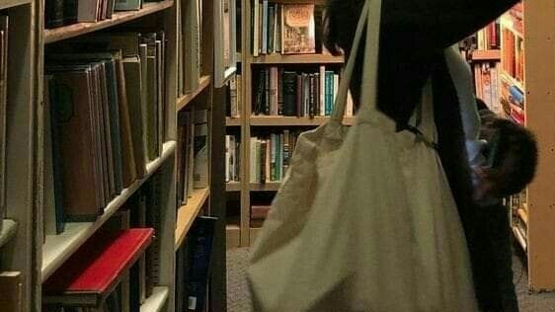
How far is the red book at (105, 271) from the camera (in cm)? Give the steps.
Endpoints: (59, 304), (141, 227)
Actual size ≈ 17.2 cm
Size in the image = √((141 − 59)² + (304 − 227)²) = 112 px
Focal length ≈ 870 px
Distance from the camera = focal length × actual size ÷ size in the image = 870 × 17.2 ÷ 112 = 133.6 cm
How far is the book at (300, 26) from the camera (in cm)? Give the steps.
Endpoints: (298, 3), (298, 54)
Actual size ≈ 23.9 cm
Size in the image = 54 − 3 = 51 px
Distance from the camera = focal length × actual size ÷ size in the image = 870 × 23.9 ÷ 51 = 407.7 cm
